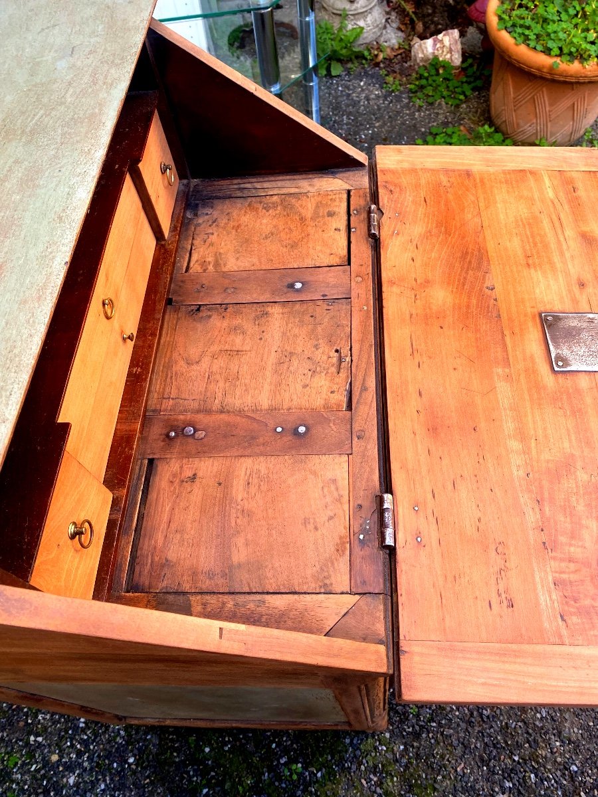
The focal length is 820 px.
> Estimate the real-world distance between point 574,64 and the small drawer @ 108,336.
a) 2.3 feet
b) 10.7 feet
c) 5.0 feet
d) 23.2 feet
c)
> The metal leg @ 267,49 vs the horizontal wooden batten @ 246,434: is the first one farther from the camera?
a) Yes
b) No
a)
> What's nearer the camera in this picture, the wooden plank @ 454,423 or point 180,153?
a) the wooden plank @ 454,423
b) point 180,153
a)
